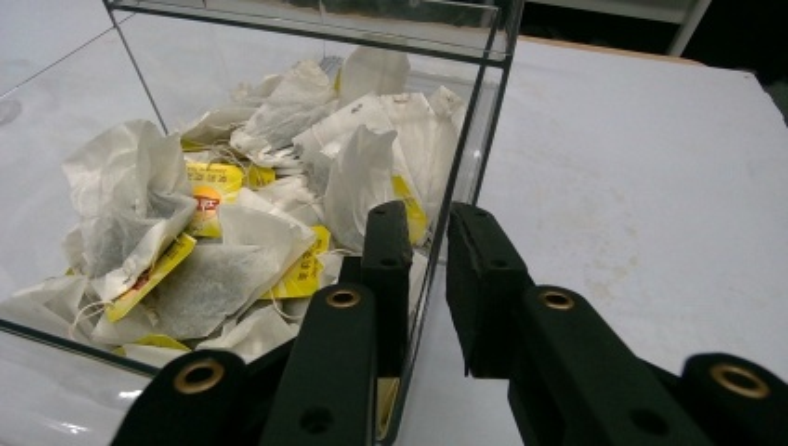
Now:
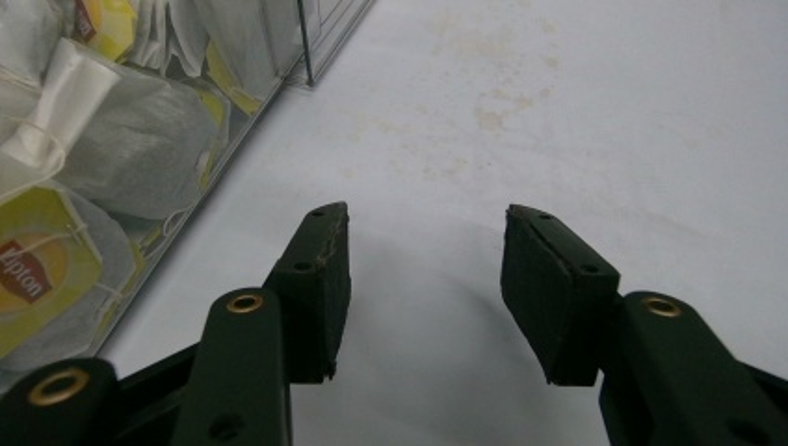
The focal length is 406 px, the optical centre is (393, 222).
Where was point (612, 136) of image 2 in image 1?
[696, 299]
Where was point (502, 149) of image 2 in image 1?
[615, 317]
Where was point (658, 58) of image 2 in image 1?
[713, 222]
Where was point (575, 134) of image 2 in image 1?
[667, 299]
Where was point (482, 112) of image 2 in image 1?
[590, 282]
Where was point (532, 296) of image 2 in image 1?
on the gripper
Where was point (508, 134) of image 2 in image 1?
[616, 302]
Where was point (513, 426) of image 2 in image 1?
out of view
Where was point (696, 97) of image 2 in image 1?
[752, 258]
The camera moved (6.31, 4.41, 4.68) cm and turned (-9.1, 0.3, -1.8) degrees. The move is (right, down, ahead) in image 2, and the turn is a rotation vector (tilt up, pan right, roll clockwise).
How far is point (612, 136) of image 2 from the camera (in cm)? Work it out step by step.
In image 1: (696, 299)
Lens distortion: small
With the camera's turn undone = (696, 299) rotated by (9.1, -0.3, 1.8) degrees = (686, 243)
Disparity in y = 243 − 136 = 107 px
Pixels from centre = 243 − 222 = 21 px
Depth = (focal length × move down − pixels from centre × move ahead) ÷ disparity = (406 × 4.41 − 21 × 4.68) ÷ 107 = (1790.46 − 98.28) ÷ 107 = 1692.18 ÷ 107 = 15.8 cm
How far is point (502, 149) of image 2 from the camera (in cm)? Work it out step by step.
In image 1: (615, 317)
Lens distortion: small
With the camera's turn undone = (615, 317) rotated by (9.1, -0.3, 1.8) degrees = (605, 257)
Disparity in y = 257 − 149 = 108 px
Pixels from centre = 257 − 222 = 35 px
Depth = (focal length × move down − pixels from centre × move ahead) ÷ disparity = (406 × 4.41 − 35 × 4.68) ÷ 108 = (1790.46 − 163.8) ÷ 108 = 1626.66 ÷ 108 = 15.1 cm
